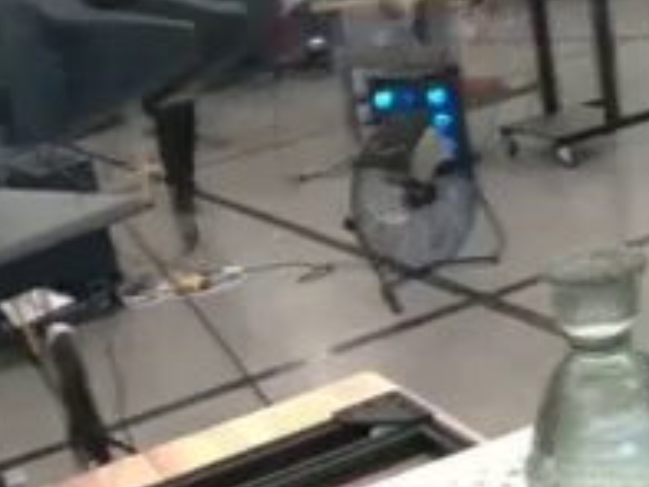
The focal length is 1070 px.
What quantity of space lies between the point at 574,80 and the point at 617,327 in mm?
5078

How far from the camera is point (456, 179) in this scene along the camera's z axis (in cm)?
398.6

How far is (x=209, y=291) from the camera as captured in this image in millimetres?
4187

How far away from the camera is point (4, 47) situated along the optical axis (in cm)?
38.4

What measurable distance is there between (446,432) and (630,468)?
1.317 ft

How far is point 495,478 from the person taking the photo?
18.13 inches

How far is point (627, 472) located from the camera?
0.420 metres

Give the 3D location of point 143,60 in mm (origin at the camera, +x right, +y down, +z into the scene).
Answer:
(-66, -64, 389)

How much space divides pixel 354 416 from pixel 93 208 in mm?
504

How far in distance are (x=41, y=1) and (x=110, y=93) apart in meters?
0.041

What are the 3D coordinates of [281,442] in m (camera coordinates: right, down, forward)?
(-0.035, 0.158, 0.841)

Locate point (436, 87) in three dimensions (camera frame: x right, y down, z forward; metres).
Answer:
(0.417, -0.596, 4.374)

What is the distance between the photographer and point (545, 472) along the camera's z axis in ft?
1.437

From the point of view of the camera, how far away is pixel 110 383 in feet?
11.339

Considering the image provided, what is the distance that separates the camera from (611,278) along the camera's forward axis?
41.5cm

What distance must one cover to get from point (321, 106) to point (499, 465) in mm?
4932

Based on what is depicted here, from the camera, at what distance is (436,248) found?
12.850 feet
